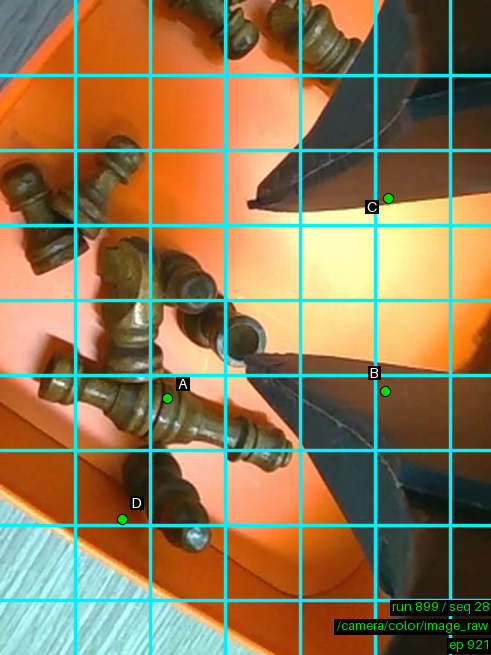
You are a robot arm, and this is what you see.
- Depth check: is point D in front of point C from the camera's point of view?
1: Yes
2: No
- 2: No
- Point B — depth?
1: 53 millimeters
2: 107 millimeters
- 2: 107 millimeters
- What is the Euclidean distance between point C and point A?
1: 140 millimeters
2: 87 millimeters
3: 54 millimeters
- 2: 87 millimeters
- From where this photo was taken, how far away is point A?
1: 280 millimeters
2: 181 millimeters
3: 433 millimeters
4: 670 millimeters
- 2: 181 millimeters
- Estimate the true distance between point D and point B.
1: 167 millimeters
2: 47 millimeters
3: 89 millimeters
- 3: 89 millimeters
